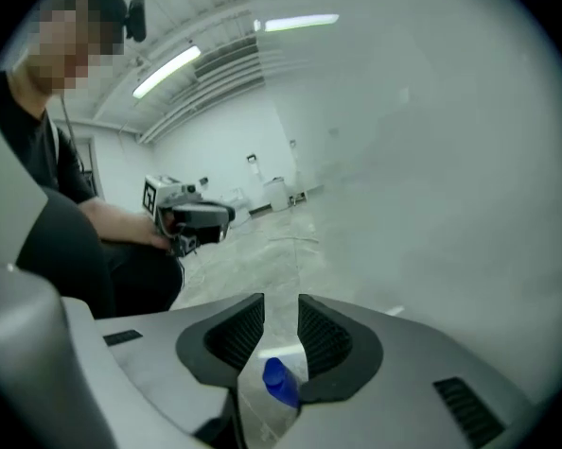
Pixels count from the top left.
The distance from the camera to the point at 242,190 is 2.864 m.
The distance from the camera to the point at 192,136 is 2.527 m.
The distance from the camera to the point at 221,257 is 1.139 m.
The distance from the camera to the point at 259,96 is 2.286 m.
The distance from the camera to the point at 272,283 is 0.602 m.
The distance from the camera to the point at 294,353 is 0.283 m.
